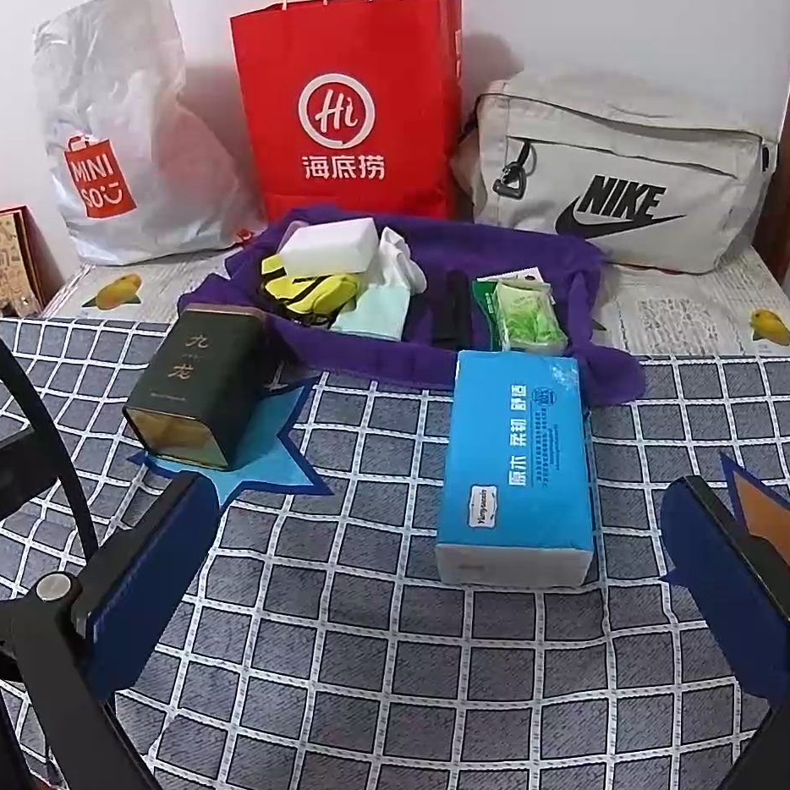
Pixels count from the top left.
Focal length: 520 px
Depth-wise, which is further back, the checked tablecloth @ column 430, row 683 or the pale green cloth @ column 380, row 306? The pale green cloth.
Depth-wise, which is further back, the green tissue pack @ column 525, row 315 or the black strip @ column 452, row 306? The black strip.
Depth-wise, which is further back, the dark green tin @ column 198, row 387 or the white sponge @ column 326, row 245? The white sponge.
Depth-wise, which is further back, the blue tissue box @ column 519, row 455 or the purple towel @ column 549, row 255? The purple towel.
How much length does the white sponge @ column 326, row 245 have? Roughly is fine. ~9 centimetres.
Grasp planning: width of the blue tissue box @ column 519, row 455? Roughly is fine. ~9 centimetres.
